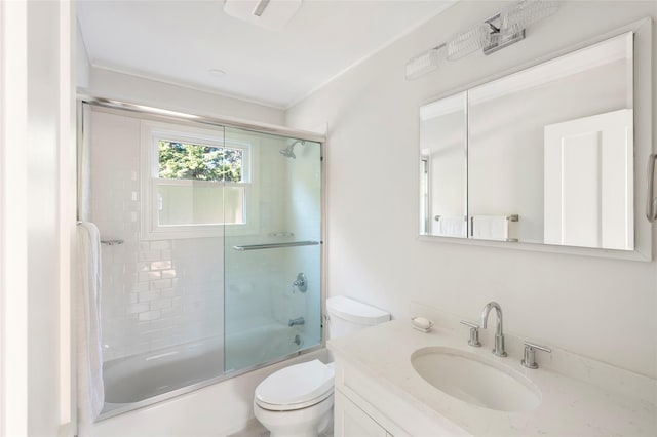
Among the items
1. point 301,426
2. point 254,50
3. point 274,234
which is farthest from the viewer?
point 274,234

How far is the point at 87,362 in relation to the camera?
4.13ft

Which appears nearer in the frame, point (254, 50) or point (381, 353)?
point (381, 353)

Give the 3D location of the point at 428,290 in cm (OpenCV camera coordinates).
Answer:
(53, 39, 158)

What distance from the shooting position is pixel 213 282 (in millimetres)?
2572

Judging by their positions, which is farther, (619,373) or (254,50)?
(254,50)

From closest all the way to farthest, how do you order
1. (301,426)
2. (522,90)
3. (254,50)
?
(522,90), (301,426), (254,50)

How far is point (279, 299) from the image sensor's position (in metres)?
2.32

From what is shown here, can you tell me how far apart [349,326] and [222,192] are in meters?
1.55

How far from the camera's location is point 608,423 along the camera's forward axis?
0.83 meters

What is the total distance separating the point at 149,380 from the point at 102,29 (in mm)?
2328

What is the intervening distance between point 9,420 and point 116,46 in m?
2.35

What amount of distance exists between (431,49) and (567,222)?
961 millimetres

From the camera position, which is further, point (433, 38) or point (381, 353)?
point (433, 38)

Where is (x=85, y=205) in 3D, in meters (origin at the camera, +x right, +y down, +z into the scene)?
(-1.49, -0.08, 1.82)

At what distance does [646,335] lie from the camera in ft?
3.03

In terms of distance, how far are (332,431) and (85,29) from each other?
2.80 metres

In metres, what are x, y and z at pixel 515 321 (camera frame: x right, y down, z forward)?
(0.77, 0.43, 1.23)

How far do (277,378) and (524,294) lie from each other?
1.31 meters

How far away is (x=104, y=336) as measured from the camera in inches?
84.3

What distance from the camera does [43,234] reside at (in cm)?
33

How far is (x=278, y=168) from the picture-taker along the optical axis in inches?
89.8

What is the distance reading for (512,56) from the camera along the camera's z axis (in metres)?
1.24
